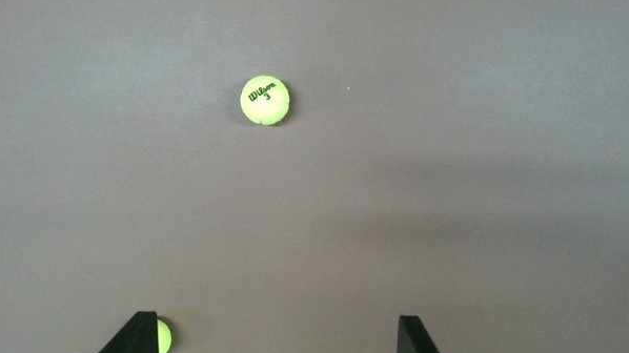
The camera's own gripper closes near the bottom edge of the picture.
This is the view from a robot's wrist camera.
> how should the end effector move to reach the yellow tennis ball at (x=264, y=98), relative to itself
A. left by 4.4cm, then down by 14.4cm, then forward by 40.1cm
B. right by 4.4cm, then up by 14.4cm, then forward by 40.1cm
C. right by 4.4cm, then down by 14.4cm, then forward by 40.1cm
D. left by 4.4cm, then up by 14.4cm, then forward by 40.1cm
D. left by 4.4cm, then up by 14.4cm, then forward by 40.1cm
